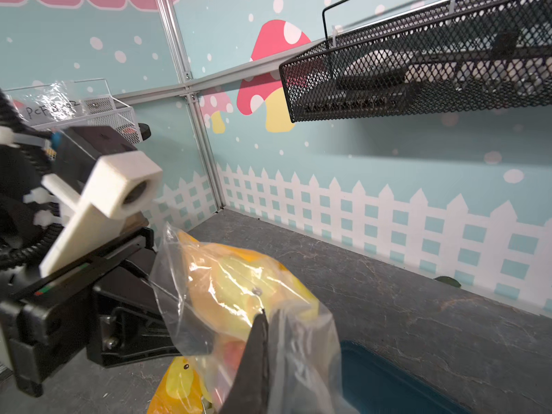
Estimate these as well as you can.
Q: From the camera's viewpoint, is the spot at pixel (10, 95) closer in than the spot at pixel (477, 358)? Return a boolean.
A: false
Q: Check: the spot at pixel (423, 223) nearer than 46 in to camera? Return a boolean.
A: true
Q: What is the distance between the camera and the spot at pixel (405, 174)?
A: ~18.9 in
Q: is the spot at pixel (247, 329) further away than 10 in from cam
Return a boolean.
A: false
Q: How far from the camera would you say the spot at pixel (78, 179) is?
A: ~4.8 in
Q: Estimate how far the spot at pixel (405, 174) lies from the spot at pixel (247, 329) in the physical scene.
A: ~18.4 in
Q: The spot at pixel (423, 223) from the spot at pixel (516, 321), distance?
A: ~7.6 in
